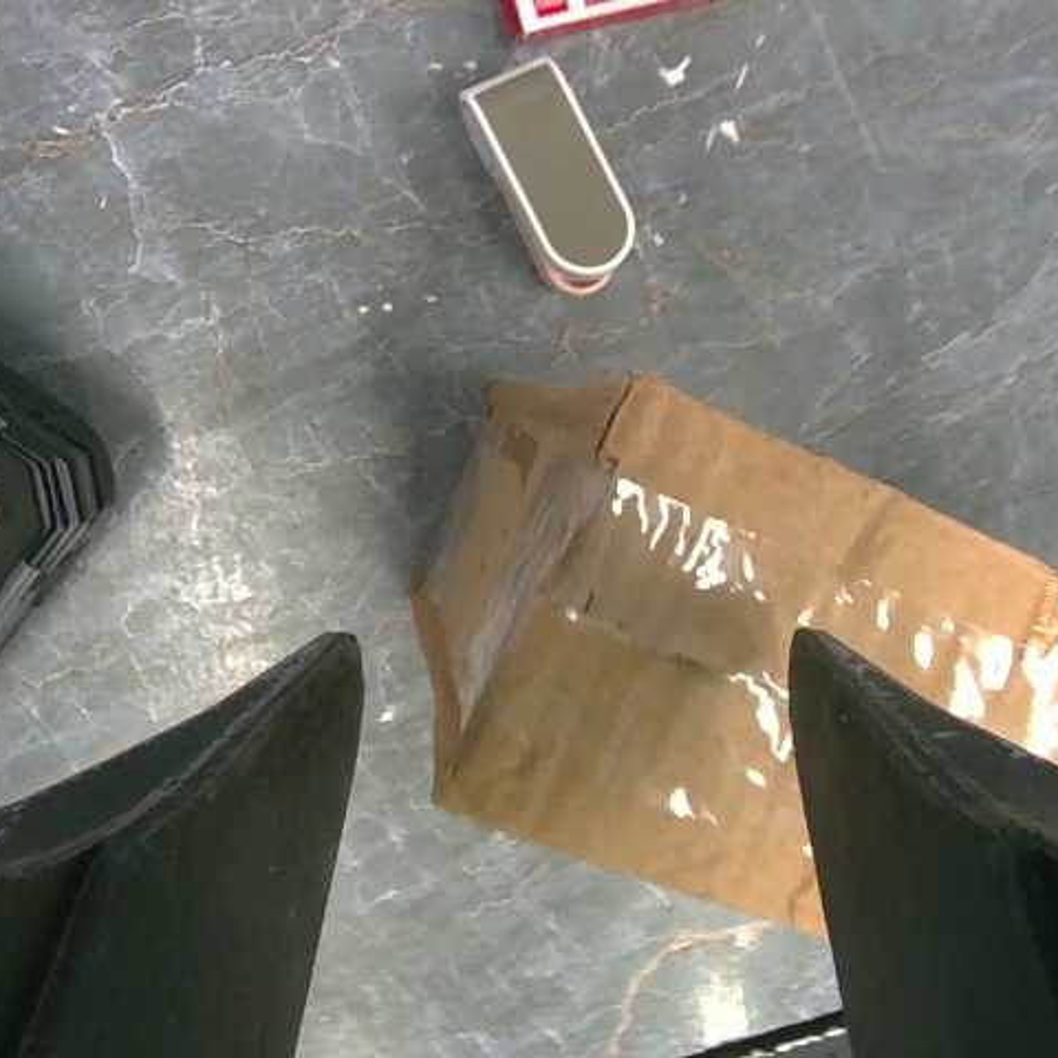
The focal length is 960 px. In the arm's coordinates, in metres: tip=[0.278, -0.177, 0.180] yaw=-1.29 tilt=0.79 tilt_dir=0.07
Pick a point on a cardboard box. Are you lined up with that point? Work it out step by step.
Cardboard box: at (655, 538)
Going straight down, the gripper lands at: (570, 650)
Offset right in the picture ≈ 0.013 m
Offset up in the picture ≈ 0.017 m
Picture right, in the arm's axes = (cos(yaw), sin(yaw)) = (cos(-1.29), sin(-1.29)) = (0.277, -0.961)
Picture up, in the arm's axes = (-sin(yaw), cos(yaw)) = (0.961, 0.277)
Move = offset right × picture right + offset up × picture up = 0.013 × (0.277, -0.961) + 0.017 × (0.961, 0.277) = (0.020, -0.008) m
New position = tip + move = (0.278, -0.177) + (0.020, -0.008) = (0.298, -0.185) m
Distance to move = √(0.020² + (-0.008)²) = 0.022 m
Lined up (within 0.02 m)? 0.022 ≥ 0.02, so no
